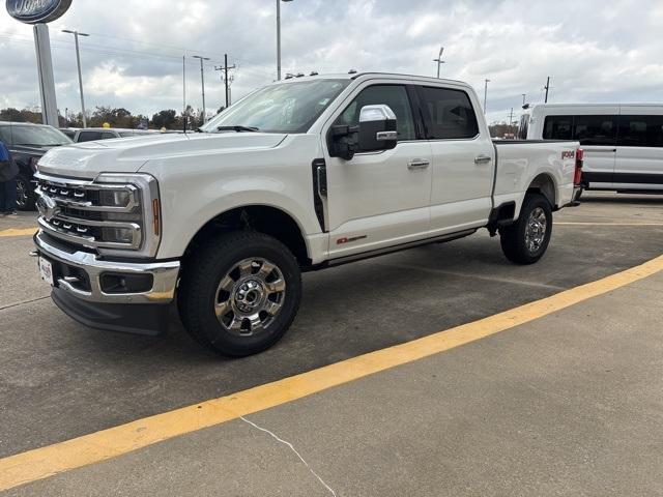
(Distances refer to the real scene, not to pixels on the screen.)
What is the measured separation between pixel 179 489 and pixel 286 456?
1.68ft

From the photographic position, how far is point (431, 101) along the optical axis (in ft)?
16.9

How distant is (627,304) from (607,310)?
284mm

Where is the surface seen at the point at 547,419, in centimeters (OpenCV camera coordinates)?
(116, 92, 299)

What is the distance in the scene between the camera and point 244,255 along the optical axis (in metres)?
3.58

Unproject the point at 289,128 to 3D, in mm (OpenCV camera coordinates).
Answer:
(-316, -901, 4188)

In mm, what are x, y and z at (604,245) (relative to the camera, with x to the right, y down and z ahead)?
(3798, -36, 7738)

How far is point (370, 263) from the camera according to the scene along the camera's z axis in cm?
663

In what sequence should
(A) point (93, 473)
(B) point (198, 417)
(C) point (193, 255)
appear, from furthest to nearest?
(C) point (193, 255), (B) point (198, 417), (A) point (93, 473)

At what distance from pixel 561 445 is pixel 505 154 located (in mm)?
3662

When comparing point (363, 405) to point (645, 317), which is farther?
point (645, 317)

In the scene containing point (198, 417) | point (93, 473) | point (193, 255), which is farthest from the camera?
point (193, 255)

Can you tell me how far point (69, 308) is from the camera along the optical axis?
3627mm

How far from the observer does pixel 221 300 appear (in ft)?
11.8

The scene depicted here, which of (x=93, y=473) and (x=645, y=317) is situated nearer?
(x=93, y=473)

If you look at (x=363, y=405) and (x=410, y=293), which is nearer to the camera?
(x=363, y=405)

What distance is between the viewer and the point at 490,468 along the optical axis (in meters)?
2.57

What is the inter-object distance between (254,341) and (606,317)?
2.93 meters

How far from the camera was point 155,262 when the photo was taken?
3.27 m

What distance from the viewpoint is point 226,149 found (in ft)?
11.8

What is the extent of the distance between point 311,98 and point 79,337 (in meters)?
2.57

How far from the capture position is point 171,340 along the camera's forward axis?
4164mm

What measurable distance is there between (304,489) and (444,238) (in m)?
3.35
